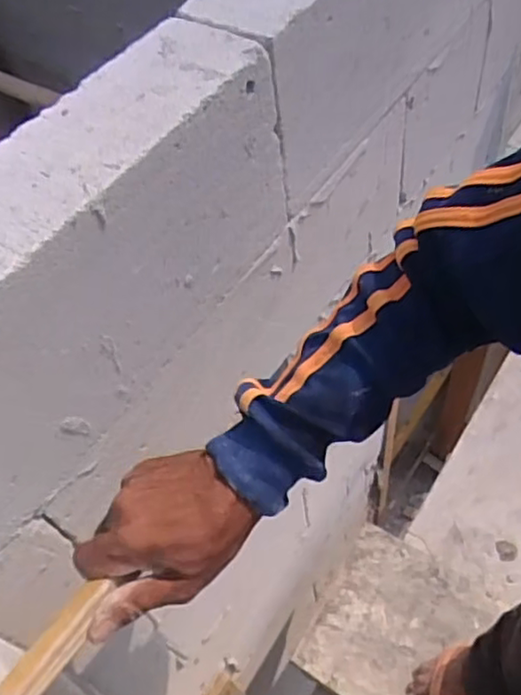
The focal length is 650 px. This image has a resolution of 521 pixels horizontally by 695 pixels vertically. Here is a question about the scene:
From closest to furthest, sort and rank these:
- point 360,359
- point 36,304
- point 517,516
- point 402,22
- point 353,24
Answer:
point 36,304 < point 360,359 < point 353,24 < point 402,22 < point 517,516

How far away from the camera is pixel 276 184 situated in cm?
60.2

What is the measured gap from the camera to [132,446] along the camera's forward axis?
59.4 cm

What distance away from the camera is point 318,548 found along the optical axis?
6.171 ft

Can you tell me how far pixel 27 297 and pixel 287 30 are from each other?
0.292 metres

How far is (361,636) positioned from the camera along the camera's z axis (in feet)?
4.210

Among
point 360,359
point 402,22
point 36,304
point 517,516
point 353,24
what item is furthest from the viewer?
point 517,516

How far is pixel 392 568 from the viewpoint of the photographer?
1.353 metres

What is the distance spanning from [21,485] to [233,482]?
159 millimetres

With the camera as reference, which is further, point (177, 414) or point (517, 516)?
point (517, 516)

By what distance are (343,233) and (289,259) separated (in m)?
0.135

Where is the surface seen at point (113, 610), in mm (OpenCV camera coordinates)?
(-92, 164, 422)

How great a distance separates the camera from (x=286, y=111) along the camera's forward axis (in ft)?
1.830

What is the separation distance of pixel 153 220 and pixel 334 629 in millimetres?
1071

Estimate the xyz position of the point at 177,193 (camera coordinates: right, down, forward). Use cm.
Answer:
(-6.1, -11.4, 47.9)

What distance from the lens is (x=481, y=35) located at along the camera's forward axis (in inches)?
36.92

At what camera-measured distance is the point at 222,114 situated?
0.477 m

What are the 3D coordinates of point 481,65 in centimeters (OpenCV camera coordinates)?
(34.2, -43.7, 98.5)

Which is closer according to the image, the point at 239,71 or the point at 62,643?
the point at 62,643

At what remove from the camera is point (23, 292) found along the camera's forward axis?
1.286 ft

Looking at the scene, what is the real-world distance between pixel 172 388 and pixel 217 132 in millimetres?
237

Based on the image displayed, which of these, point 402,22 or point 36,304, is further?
point 402,22

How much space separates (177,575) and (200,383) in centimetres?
24.1
